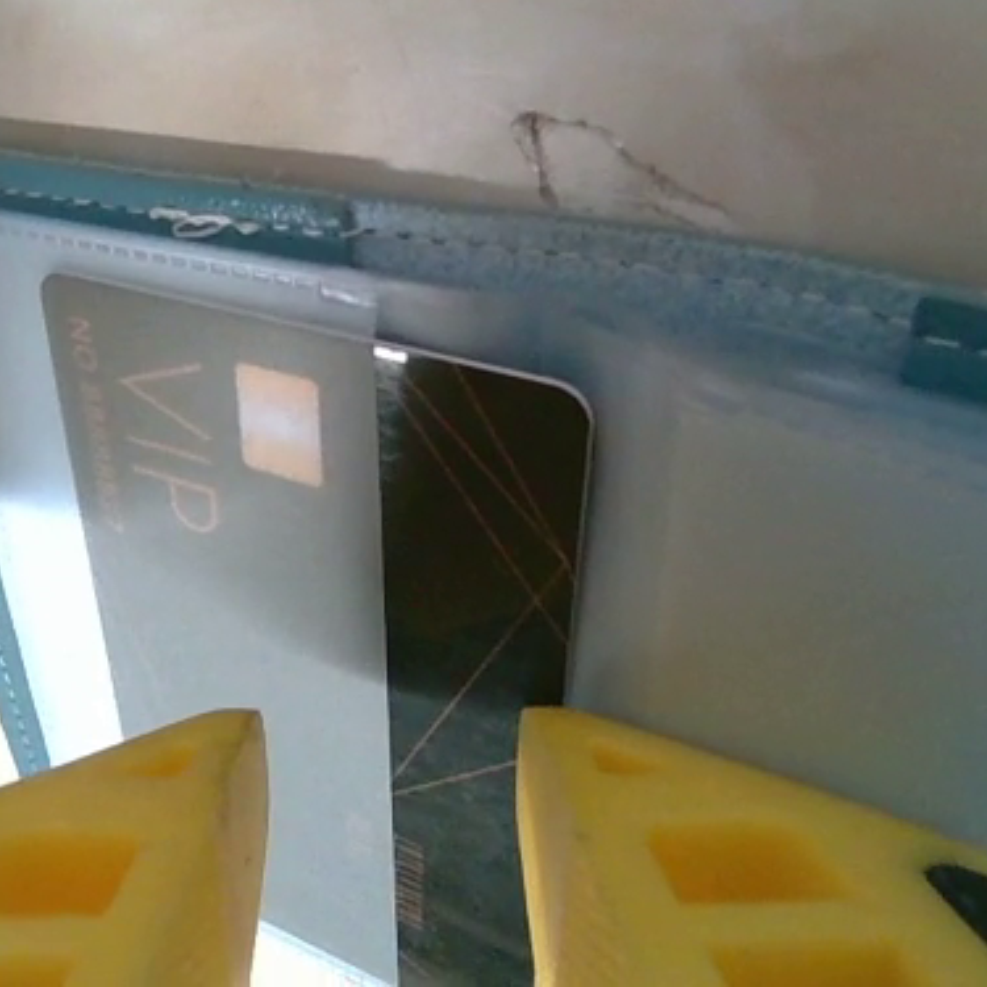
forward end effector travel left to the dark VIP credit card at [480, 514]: 0.3 in
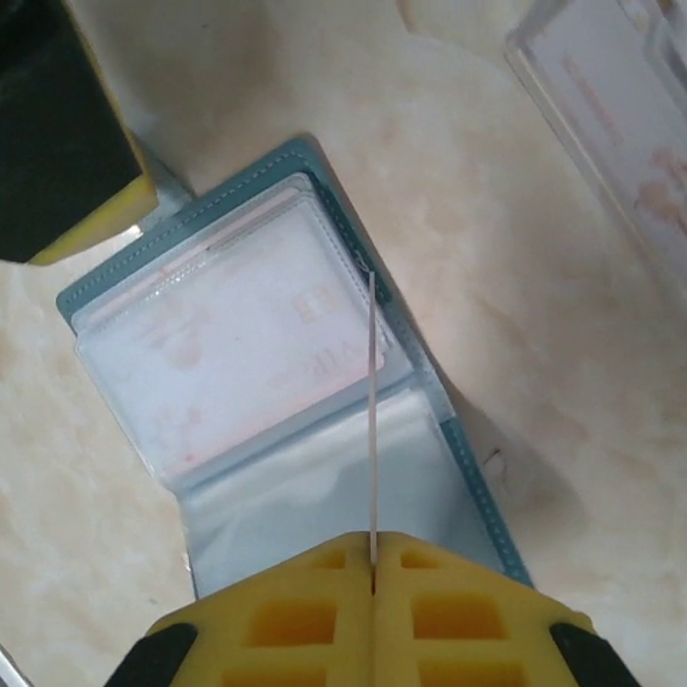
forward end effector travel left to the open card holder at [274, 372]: 3.4 in
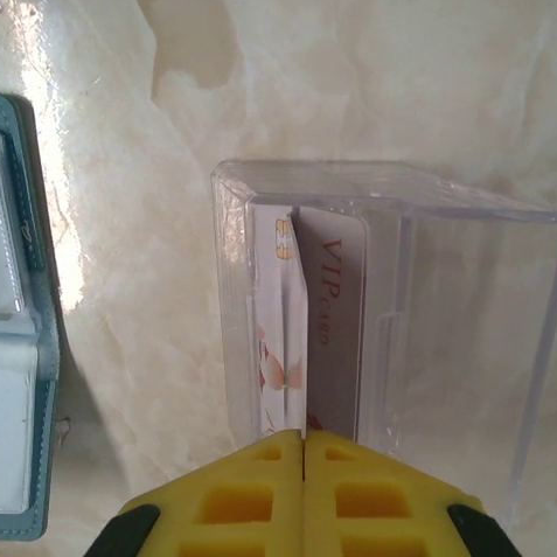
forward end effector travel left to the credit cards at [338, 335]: 1.4 in
